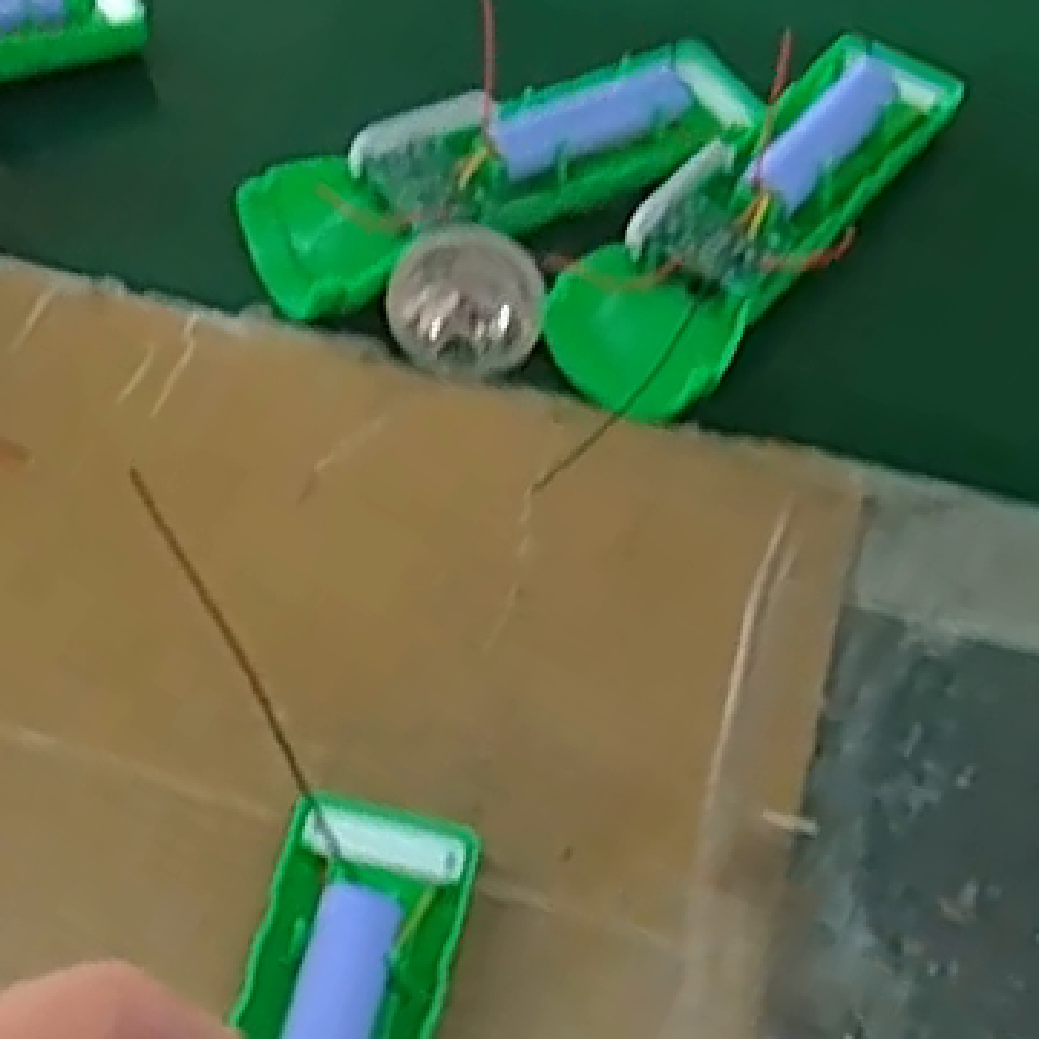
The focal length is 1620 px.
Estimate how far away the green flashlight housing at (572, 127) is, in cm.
49.5
